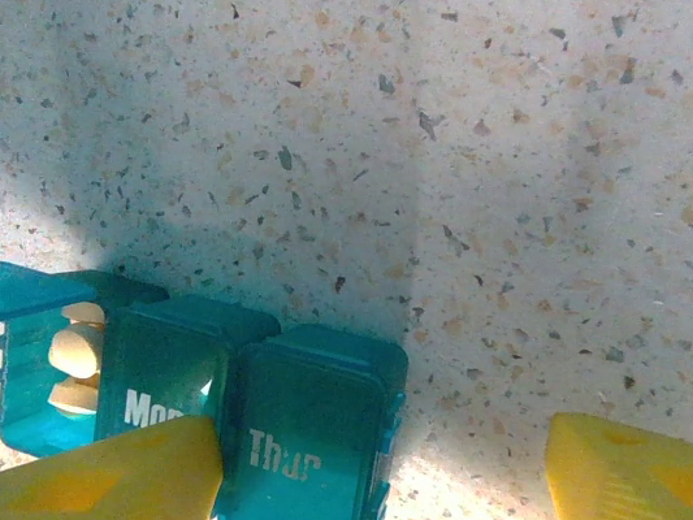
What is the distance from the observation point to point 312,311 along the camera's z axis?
112 millimetres

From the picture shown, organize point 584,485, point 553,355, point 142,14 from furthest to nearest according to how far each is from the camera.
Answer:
point 142,14 > point 553,355 > point 584,485

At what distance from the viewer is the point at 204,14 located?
0.374ft

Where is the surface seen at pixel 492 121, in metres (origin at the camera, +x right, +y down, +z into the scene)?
(0.028, -0.027, 0.097)

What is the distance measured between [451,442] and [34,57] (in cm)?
13.7

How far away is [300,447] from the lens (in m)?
0.093

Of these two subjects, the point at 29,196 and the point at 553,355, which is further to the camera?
the point at 29,196

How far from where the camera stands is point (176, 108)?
0.389 feet

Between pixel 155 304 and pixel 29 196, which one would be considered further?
pixel 29 196

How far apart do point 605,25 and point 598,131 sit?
0.063 feet

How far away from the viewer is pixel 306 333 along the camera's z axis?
0.342 ft

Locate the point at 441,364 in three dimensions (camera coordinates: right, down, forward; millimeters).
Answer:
(20, 22, 104)

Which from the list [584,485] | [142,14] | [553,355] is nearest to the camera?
[584,485]

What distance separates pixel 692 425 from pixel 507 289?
0.136 ft

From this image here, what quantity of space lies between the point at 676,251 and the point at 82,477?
103 millimetres

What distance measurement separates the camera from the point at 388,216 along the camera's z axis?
0.345ft

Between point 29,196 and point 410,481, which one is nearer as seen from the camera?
point 410,481

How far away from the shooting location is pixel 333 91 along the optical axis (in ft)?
0.349

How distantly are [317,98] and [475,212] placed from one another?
41 millimetres

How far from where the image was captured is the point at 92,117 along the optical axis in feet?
0.414

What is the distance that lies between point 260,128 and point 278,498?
0.076 meters

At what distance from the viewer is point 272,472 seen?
3.78 inches

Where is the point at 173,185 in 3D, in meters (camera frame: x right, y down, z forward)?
(-0.040, -0.018, 0.121)
